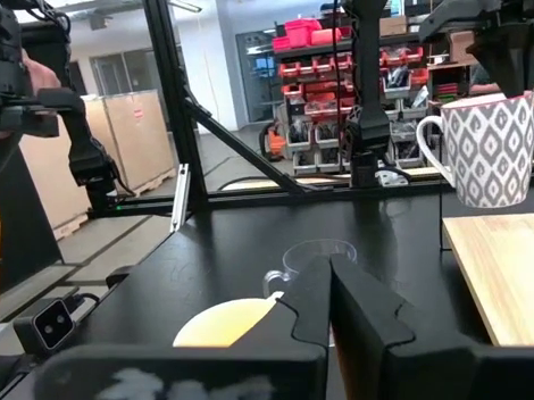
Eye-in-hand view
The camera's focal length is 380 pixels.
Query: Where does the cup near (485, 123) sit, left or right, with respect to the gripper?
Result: Right.
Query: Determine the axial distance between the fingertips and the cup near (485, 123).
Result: 9.9 in.
